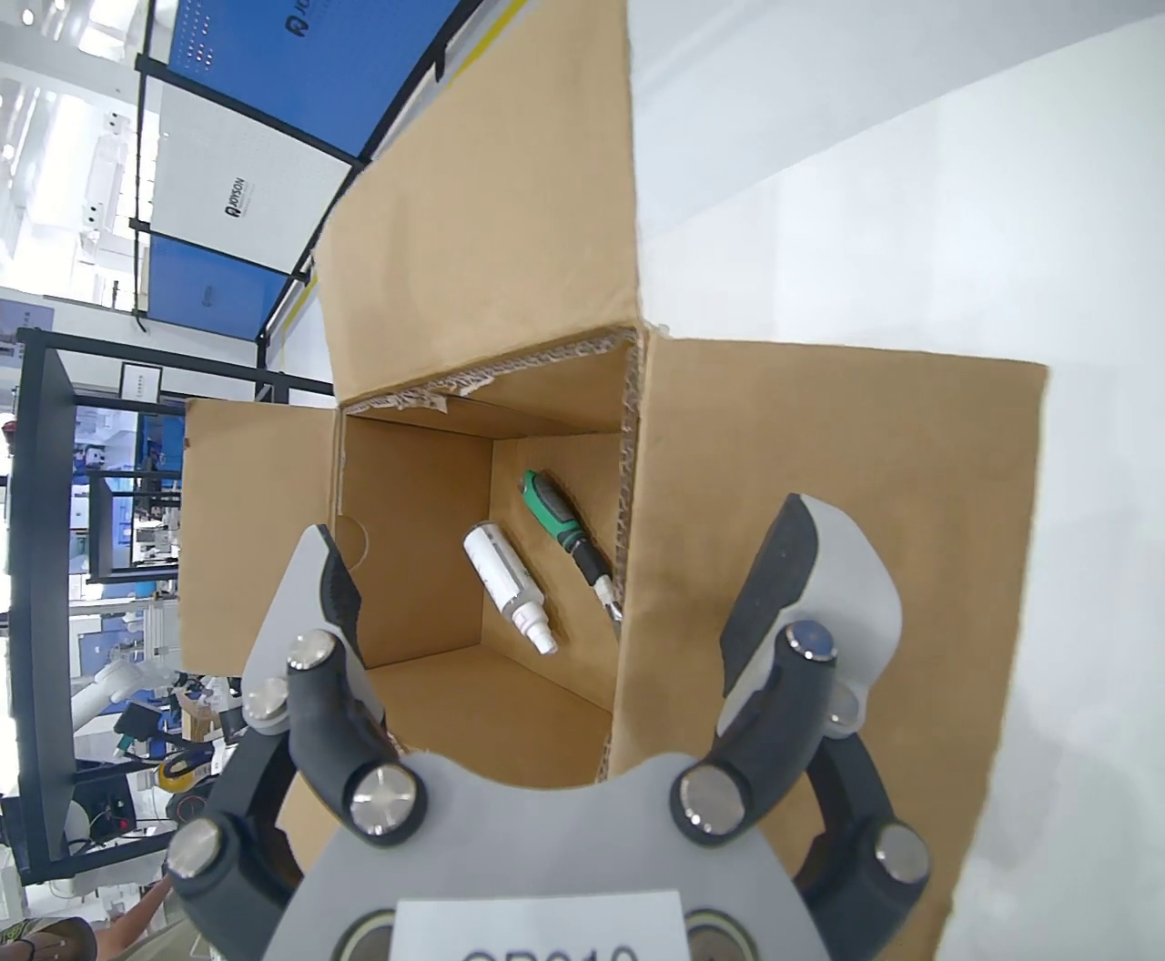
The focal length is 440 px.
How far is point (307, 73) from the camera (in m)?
1.859
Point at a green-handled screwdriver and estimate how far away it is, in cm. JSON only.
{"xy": [543, 499], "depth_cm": 36.7}
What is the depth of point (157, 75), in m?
1.757
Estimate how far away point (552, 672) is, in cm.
40.2
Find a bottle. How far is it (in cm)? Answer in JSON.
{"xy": [511, 589], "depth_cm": 38.9}
